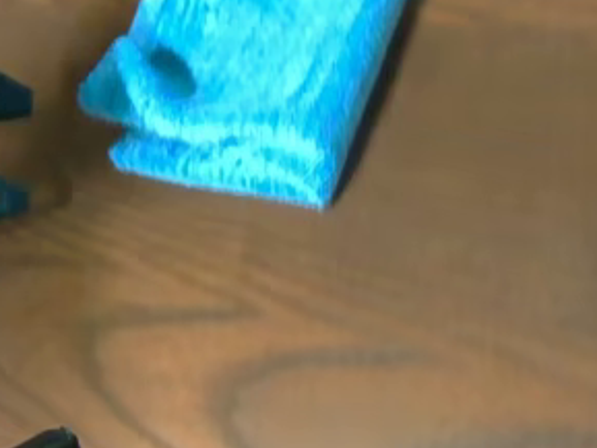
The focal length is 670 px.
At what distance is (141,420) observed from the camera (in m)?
0.329

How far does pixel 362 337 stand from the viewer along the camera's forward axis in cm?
29.7

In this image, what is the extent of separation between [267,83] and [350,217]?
3.39 inches

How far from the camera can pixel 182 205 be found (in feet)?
1.245

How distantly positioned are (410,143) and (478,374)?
0.123 m

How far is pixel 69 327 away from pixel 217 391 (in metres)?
0.104

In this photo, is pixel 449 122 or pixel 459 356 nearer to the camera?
pixel 459 356

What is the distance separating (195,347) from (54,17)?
304mm

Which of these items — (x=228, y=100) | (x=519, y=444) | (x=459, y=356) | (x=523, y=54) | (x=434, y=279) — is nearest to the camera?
(x=519, y=444)

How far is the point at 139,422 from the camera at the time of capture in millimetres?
329

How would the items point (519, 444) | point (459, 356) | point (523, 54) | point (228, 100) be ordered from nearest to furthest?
point (519, 444)
point (459, 356)
point (523, 54)
point (228, 100)

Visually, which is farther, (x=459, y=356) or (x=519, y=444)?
(x=459, y=356)

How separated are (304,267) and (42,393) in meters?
0.153

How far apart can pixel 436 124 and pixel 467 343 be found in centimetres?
11.5

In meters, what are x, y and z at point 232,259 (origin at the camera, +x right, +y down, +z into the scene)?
(-0.032, 0.018, 0.349)

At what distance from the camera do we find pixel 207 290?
0.346m

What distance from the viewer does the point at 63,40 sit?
0.499m

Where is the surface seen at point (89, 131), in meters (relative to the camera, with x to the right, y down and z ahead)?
(-0.127, -0.058, 0.441)

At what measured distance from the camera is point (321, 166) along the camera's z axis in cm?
32.3

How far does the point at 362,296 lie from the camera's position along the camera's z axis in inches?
12.06

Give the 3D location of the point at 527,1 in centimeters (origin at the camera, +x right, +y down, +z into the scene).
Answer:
(12.1, -11.8, 34.0)

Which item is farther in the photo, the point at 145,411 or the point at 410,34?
the point at 410,34

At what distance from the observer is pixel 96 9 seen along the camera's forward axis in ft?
1.637
